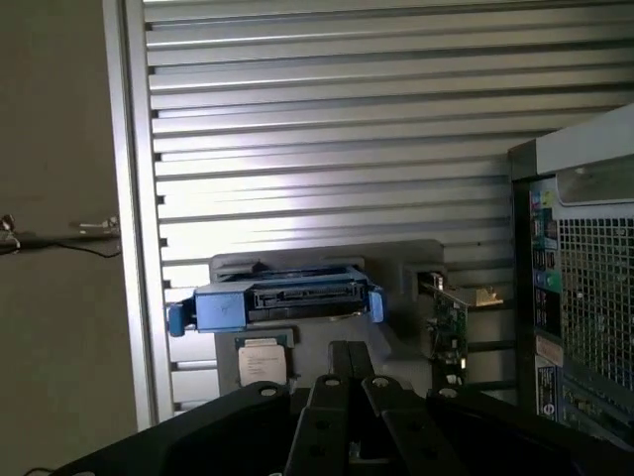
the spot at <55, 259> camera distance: 1.252m
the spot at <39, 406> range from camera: 1.280m
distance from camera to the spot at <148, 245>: 0.371m
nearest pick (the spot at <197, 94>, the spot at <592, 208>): the spot at <592, 208>
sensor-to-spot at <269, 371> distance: 0.353m
